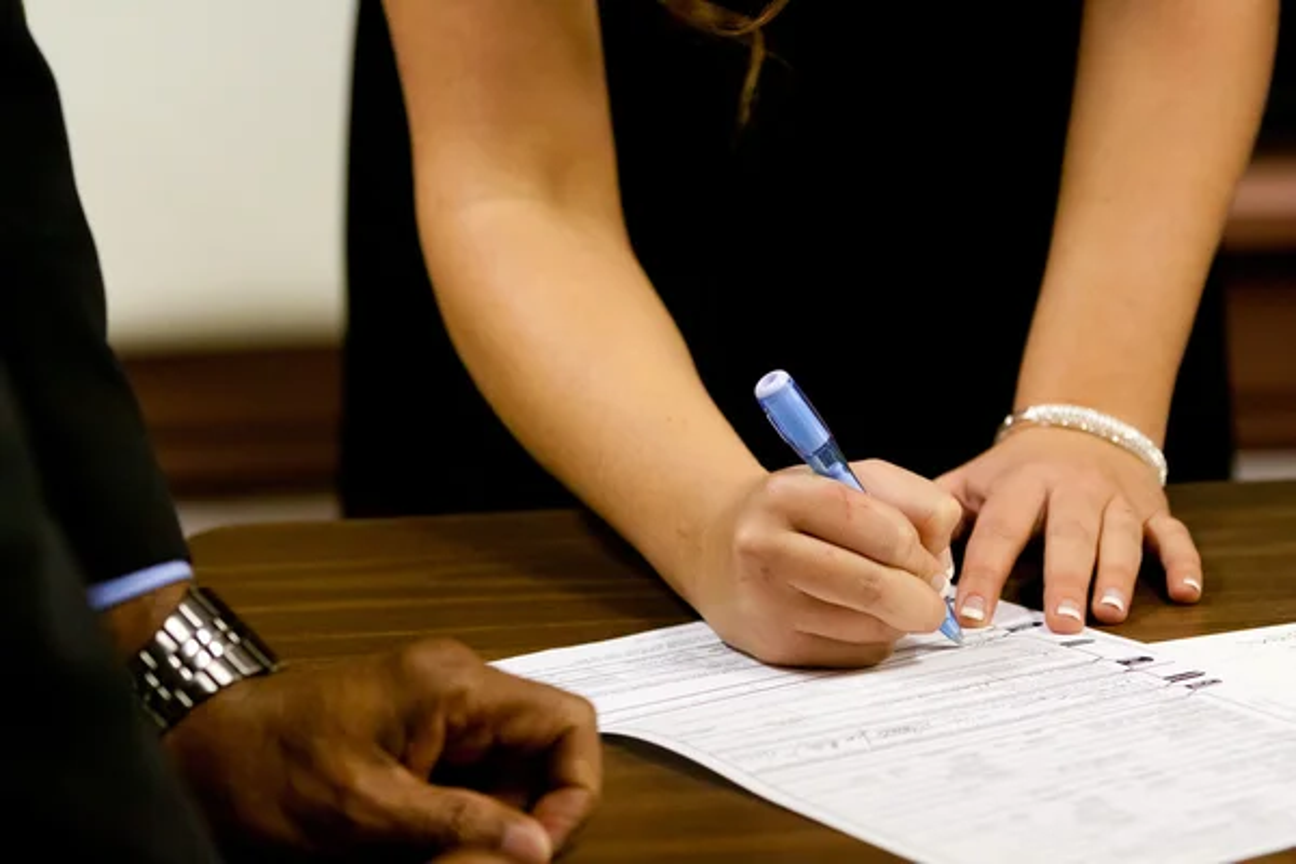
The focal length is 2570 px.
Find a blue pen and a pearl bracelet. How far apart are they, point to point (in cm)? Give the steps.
Blue pen: at (817, 446), depth ≈ 98.4 cm
Pearl bracelet: at (1091, 426), depth ≈ 117.8 cm
Gap in the image plane ≈ 13.9 cm
Depth gap = 117.8 - 98.4 = 19.4 cm
Straight-line distance = √(gap in the image plane² + depth gap²) = √(13.9² + 19.4²) = 23.9 cm
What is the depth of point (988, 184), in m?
1.38
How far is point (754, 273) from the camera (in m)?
1.37
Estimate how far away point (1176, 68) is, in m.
1.25
